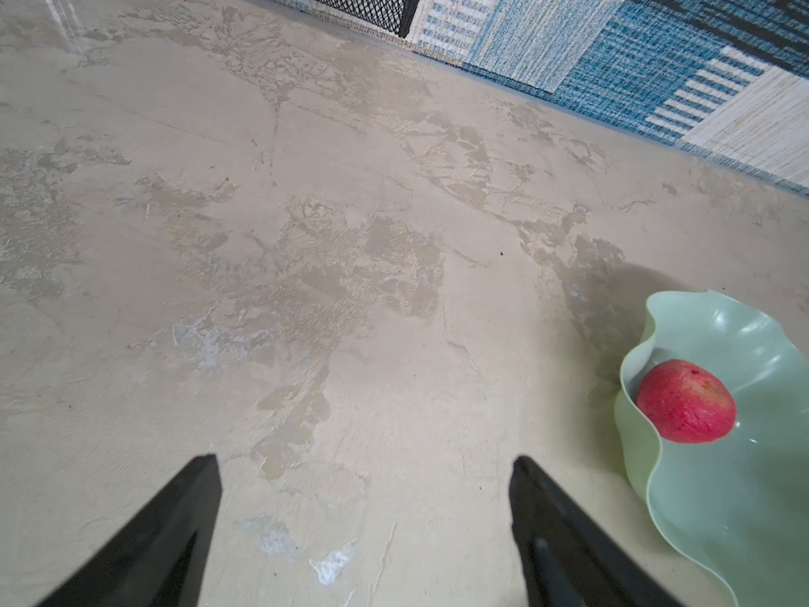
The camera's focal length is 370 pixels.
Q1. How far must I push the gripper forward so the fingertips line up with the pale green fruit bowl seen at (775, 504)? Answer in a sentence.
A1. Along the gripper's pointing direction, the pale green fruit bowl seen at (775, 504) lies ahead of the fingertips by 11.9 centimeters.

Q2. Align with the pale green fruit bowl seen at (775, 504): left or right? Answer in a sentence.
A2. The pale green fruit bowl seen at (775, 504) is positioned to the gripper's right.

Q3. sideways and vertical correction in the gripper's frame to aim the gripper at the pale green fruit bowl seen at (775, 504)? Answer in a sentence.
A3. To center the pale green fruit bowl seen at (775, 504) on the tool axis, the gripper moves 33.4 centimeters to the right and 20.1 centimeters down.

